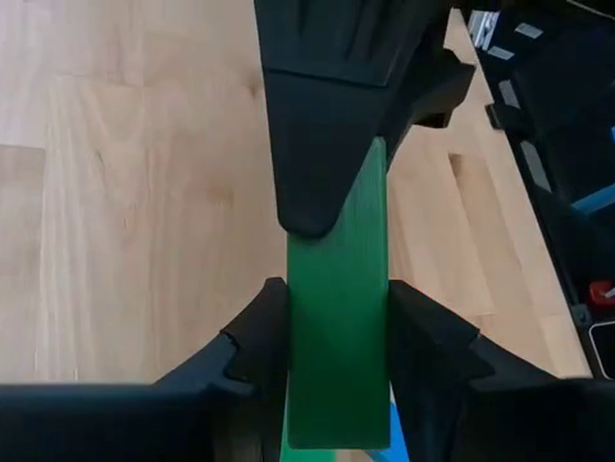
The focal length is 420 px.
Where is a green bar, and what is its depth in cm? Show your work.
Position in the image: (336, 263)
Endpoints: (290, 293), (386, 293)
Size in pixels = 386 − 290 = 96 px
True size ≈ 2.2 cm
Distance = focal length × true size ÷ size in pixels = 420 × 2.2 ÷ 96 = 9.6 cm
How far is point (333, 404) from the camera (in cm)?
9.5
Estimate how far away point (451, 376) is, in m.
0.062
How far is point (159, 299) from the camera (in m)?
0.194
